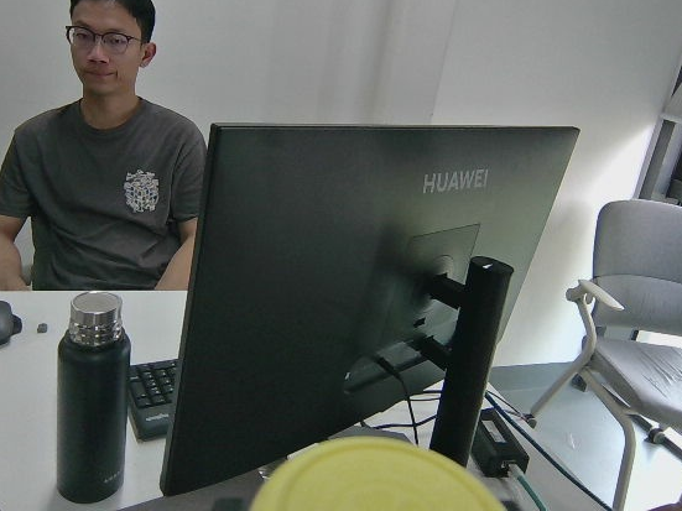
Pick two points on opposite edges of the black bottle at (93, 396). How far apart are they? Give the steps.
Actual span: about 6.6 cm
Opposite edges: (57, 395), (125, 397)
Span in pixels = sqrt((125 - 57)^2 + (397 - 395)^2) = 68 px
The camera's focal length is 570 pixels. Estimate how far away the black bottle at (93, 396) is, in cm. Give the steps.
Distance from the camera = focal length * actual span / span in pixels = 570 * 6.6 / 68 = 55.3 cm
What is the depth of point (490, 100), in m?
1.791
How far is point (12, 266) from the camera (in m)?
1.221
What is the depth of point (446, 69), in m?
1.705
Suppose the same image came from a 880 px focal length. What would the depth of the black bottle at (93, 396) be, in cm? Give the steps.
Distance from the camera = focal length * actual span / span in pixels = 880 * 6.6 / 68 = 85.4 cm
